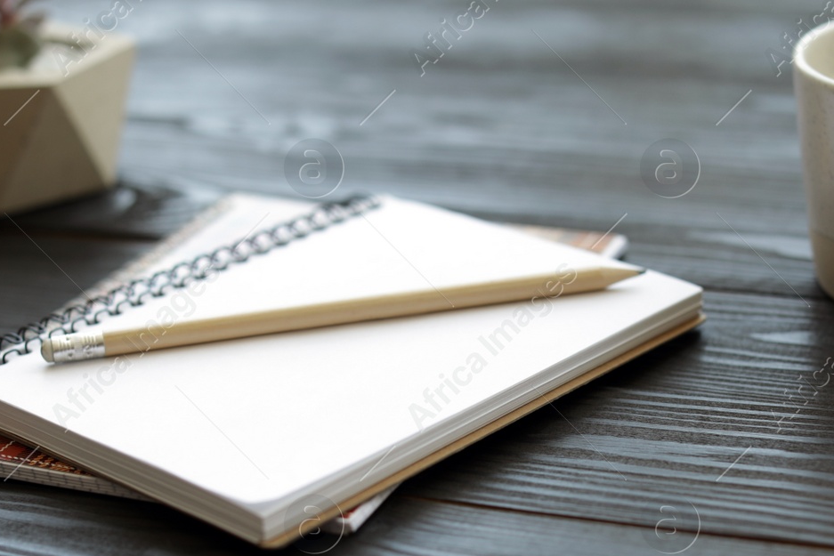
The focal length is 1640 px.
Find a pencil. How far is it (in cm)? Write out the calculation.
Location: (323, 317)
Opposite edges: (45, 350), (639, 269)
Size in the image = √((639 - 45)² + (350 - 269)²) = 599 px
Real size ≈ 16.1 cm
Distance from the camera = focal length · real size / size in the image = 1640 · 16.1 / 599 = 44.1 cm
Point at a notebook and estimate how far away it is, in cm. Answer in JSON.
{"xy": [327, 379], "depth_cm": 42.2}
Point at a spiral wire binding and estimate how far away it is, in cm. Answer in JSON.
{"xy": [154, 284], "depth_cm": 47.2}
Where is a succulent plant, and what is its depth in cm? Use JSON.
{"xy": [7, 21], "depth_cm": 57.2}
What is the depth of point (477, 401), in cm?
41.3
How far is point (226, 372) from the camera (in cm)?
42.6
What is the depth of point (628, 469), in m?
0.41
